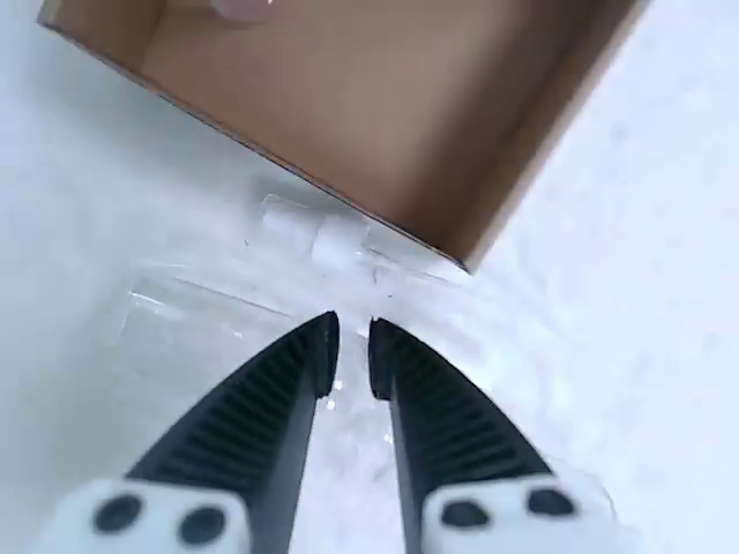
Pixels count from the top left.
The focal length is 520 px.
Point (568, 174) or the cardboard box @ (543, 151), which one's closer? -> the cardboard box @ (543, 151)
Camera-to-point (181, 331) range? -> 8.8 in
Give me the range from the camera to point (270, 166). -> 8.6 in
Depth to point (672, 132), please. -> 8.5 in
